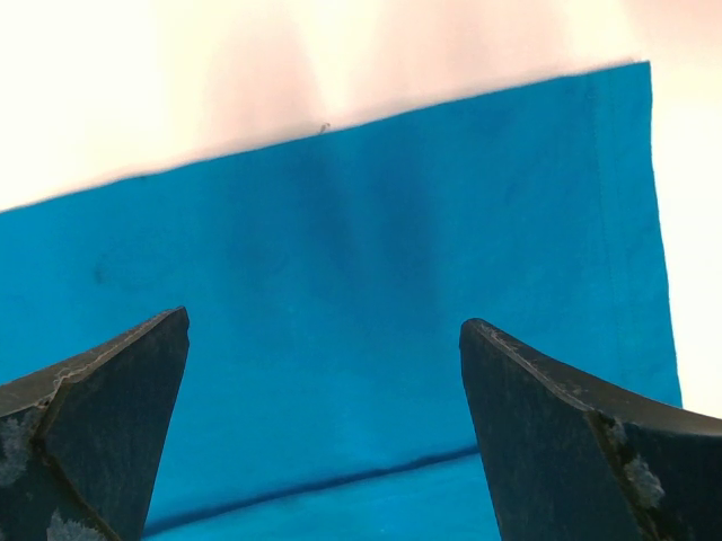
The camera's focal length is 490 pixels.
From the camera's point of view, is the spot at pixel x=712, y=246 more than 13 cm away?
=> Yep.
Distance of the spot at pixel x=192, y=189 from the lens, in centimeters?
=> 21.6 cm from the camera.
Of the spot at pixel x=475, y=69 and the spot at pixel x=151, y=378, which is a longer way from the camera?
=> It would be the spot at pixel x=475, y=69.
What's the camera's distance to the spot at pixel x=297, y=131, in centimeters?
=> It's roughly 20.8 cm from the lens.
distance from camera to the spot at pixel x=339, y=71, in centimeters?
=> Depth: 20.2 cm.
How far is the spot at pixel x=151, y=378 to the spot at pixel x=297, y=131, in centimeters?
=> About 12.6 cm, straight-line.
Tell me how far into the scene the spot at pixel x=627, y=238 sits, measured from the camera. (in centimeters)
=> Roughly 20.3 cm.
